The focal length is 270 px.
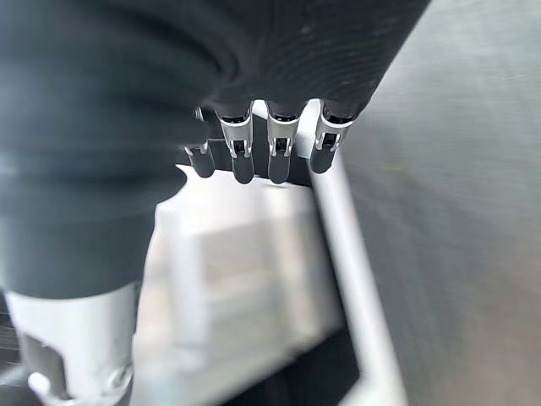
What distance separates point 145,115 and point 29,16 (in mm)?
21

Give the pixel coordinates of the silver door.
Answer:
[244, 271]

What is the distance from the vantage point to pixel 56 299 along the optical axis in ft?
0.21

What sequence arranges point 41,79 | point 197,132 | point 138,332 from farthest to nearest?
point 138,332 > point 197,132 > point 41,79

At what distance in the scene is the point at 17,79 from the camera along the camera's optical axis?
42mm

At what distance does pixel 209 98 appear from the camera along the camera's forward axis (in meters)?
0.06

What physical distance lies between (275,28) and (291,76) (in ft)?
0.05

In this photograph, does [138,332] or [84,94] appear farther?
[138,332]

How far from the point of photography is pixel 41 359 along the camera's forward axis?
0.08 metres

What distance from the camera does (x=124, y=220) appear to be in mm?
62

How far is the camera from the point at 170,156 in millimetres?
59

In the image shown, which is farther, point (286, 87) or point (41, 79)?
point (286, 87)

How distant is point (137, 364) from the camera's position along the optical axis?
7.95 inches

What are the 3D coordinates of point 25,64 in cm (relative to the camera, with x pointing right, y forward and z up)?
(-3.7, 4.1, 2.4)

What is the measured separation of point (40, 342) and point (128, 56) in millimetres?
77

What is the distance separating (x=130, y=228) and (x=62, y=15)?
0.04 meters

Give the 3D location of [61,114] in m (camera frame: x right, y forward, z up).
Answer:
(-0.033, 0.045, 0.017)

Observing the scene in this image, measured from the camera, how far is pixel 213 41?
5.0 cm
